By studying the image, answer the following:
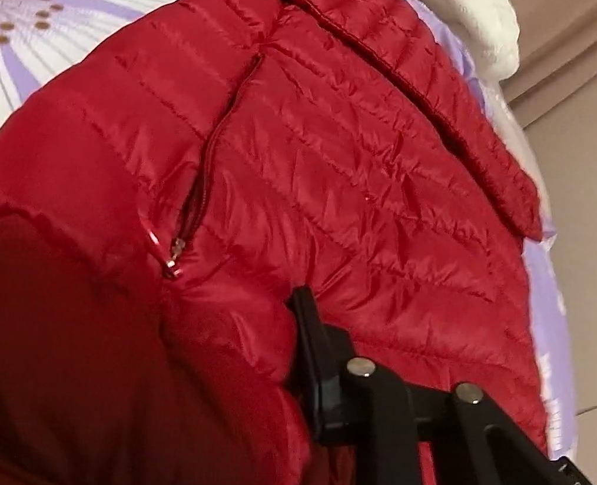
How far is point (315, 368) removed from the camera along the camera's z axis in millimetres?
85

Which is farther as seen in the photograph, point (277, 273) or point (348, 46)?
point (348, 46)

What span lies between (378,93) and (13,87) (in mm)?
184

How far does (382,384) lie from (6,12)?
0.183 m

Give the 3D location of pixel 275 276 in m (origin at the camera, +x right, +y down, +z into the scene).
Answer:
(-0.007, 0.011, 0.117)

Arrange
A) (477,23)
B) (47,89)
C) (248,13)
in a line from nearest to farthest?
(47,89), (248,13), (477,23)

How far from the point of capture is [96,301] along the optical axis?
6.8 centimetres

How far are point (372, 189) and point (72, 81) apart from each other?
134 mm

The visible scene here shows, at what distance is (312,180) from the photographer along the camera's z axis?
139 mm

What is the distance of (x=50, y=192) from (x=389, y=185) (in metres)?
0.150

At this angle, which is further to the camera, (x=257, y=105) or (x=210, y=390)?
(x=257, y=105)

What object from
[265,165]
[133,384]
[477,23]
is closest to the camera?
[133,384]

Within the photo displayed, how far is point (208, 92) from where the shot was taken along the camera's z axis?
12.4cm

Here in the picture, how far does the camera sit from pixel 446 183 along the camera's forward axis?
0.215 meters

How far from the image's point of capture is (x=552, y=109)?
1.303 m

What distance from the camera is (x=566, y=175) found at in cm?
112.5

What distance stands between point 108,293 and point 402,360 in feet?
0.371

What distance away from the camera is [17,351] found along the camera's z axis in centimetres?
4.6

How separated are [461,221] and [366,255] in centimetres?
9.3

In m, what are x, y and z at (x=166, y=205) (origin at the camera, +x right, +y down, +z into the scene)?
(-0.038, -0.010, 0.101)

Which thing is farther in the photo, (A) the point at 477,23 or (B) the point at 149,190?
(A) the point at 477,23

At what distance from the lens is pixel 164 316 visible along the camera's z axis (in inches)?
3.42

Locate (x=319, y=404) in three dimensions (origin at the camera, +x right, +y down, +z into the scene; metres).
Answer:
(0.006, 0.037, 0.077)
